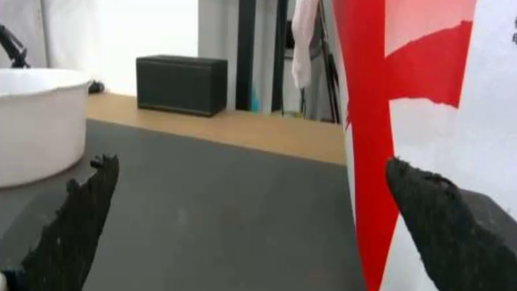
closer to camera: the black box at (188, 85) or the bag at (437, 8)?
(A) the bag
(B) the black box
(A)
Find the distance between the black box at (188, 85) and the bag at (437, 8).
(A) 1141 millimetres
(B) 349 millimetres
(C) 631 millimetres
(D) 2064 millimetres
(C)
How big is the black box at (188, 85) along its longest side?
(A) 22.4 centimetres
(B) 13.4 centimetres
(A)
